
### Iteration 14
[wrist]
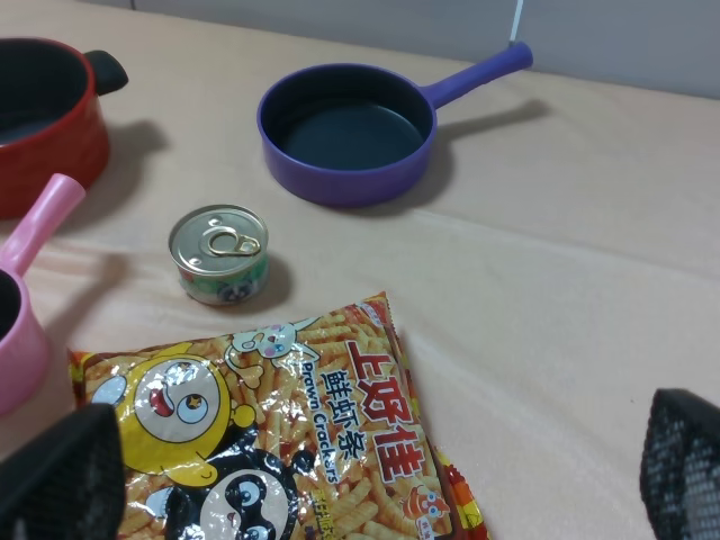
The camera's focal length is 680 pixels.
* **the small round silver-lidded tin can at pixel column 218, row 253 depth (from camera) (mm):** 445

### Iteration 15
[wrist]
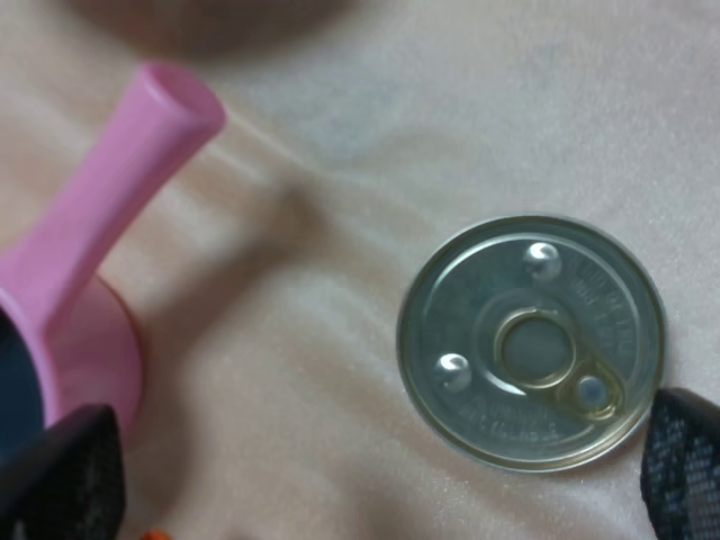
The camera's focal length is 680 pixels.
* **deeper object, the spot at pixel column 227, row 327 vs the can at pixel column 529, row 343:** spot at pixel column 227, row 327

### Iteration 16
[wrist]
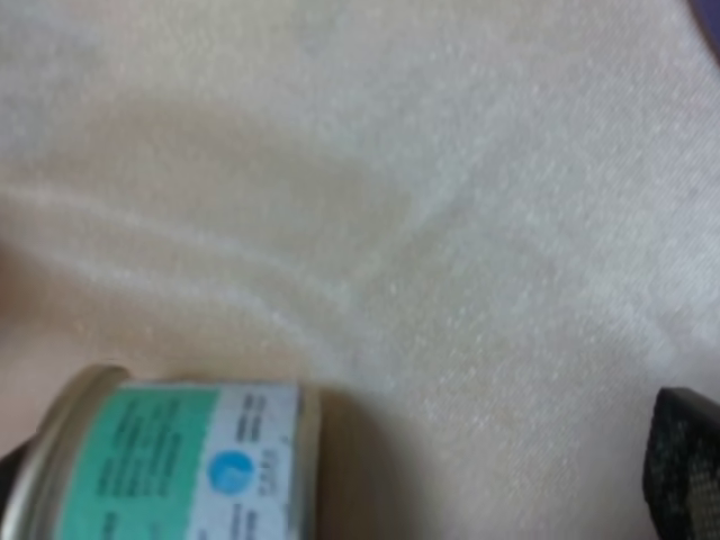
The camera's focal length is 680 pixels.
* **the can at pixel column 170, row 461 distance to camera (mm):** 96
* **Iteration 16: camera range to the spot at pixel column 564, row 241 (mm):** 127

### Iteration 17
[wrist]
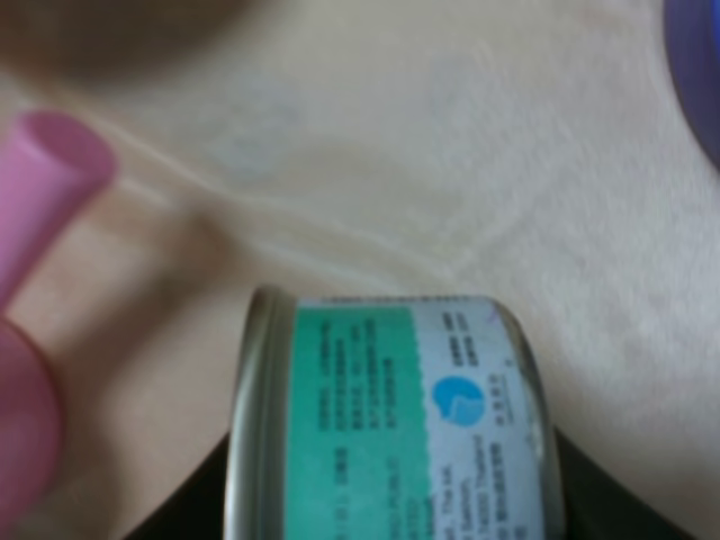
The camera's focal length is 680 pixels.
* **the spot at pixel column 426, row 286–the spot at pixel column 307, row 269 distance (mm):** 35
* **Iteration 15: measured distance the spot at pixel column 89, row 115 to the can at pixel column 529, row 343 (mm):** 152

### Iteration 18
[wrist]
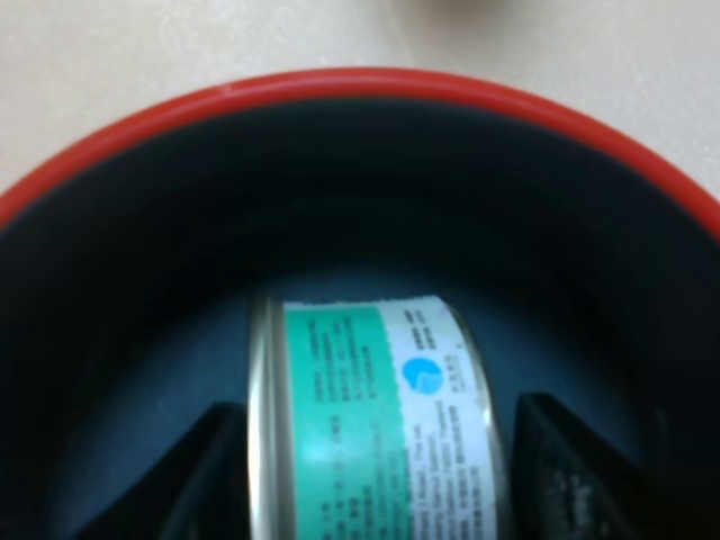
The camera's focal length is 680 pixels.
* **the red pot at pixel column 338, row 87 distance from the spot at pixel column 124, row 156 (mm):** 31
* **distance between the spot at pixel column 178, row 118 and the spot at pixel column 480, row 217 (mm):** 68
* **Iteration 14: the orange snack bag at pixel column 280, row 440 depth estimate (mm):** 346
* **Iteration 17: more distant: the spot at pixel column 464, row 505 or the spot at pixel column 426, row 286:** spot at pixel column 426, row 286
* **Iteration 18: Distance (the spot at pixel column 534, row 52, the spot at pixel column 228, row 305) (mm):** 89
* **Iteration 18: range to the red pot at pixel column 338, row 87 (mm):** 94
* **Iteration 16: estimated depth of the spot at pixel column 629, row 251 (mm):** 127
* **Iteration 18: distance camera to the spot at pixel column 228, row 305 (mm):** 149
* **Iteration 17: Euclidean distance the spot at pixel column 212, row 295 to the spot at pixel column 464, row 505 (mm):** 137
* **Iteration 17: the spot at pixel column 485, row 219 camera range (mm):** 197
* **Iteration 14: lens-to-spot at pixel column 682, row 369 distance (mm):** 439
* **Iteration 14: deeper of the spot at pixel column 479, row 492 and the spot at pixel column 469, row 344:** spot at pixel column 469, row 344
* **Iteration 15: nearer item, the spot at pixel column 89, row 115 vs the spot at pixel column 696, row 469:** spot at pixel column 696, row 469
